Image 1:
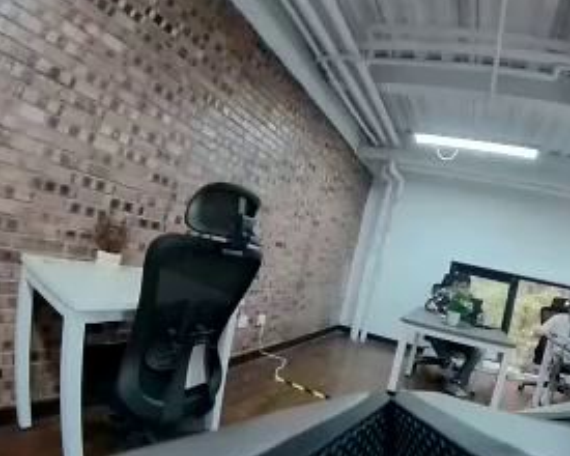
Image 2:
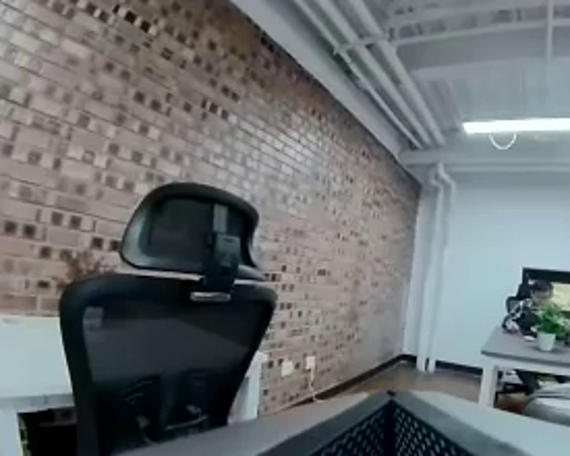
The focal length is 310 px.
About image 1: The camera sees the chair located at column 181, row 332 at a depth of 1.12 m.
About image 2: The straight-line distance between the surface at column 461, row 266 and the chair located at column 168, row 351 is 3.28 m.
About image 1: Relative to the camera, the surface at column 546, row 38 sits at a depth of 1.48 m.
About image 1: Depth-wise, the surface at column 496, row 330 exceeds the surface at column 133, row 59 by 0.49 m.
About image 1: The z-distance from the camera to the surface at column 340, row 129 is 3.26 m.
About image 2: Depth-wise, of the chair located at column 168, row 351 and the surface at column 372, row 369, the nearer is the chair located at column 168, row 351.
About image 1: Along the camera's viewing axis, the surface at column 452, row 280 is 2.98 m out.
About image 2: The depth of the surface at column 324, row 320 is 2.31 m.
